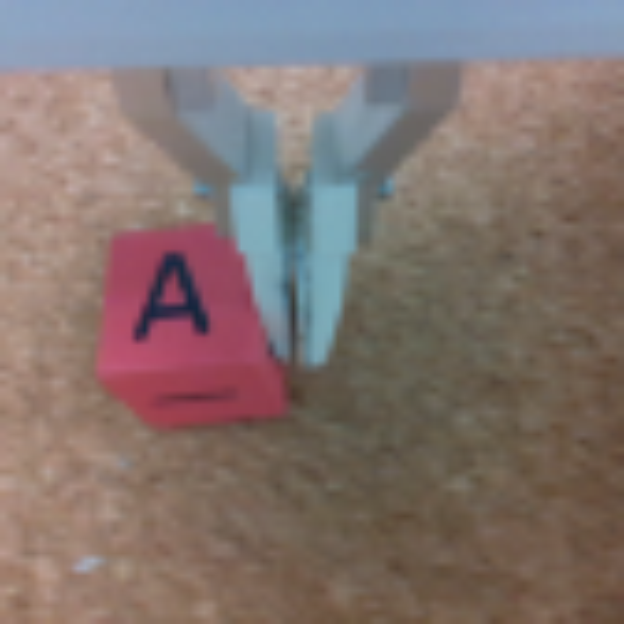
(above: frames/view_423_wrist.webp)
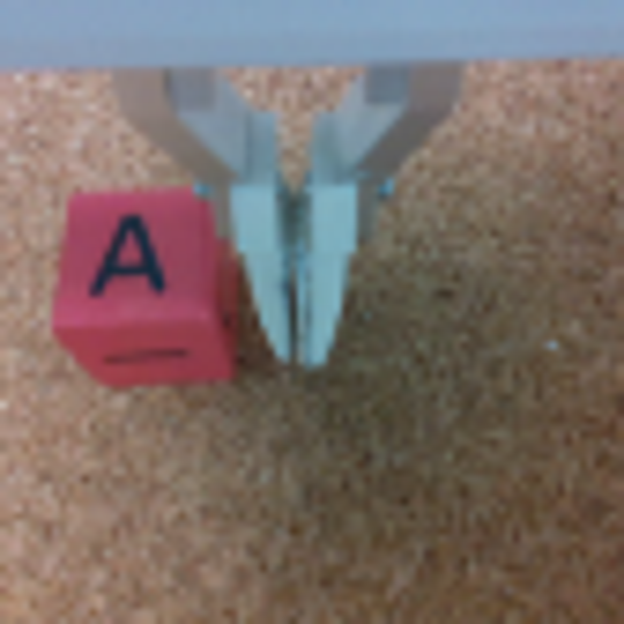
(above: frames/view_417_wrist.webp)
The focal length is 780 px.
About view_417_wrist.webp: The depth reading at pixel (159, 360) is 17.4 cm.
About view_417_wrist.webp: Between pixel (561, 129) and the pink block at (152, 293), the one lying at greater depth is pixel (561, 129).
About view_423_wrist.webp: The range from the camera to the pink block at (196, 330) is 23.5 cm.
